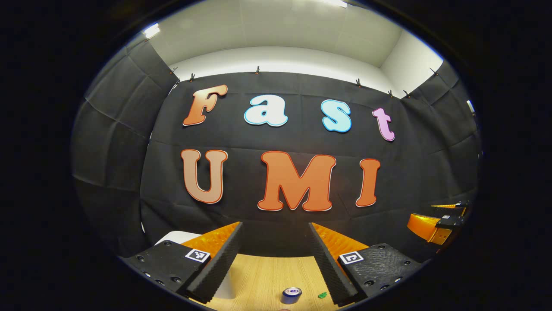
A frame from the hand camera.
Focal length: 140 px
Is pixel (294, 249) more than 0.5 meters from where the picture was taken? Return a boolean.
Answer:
True
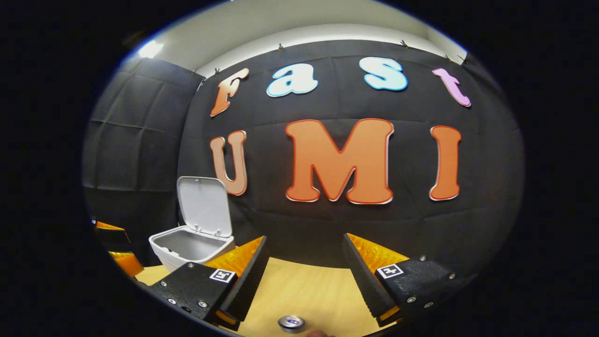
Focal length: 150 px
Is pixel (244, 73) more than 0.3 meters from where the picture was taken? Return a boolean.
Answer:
True
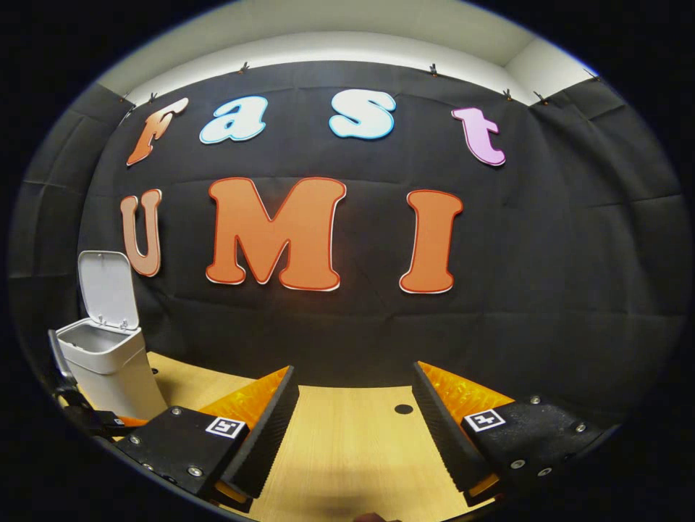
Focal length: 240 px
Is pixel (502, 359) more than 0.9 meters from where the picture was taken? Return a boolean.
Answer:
False
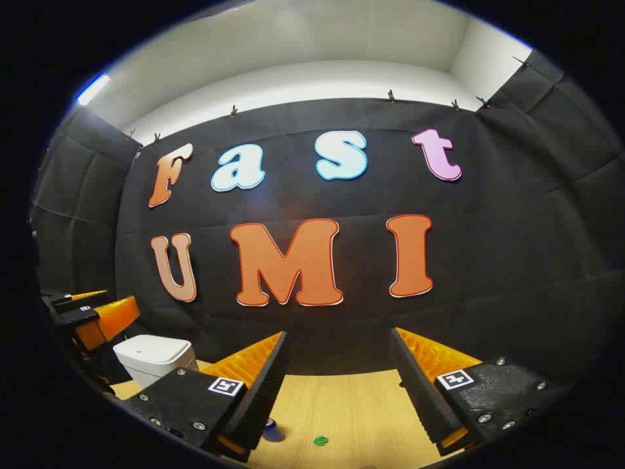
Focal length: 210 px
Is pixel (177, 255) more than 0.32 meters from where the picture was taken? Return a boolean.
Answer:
True
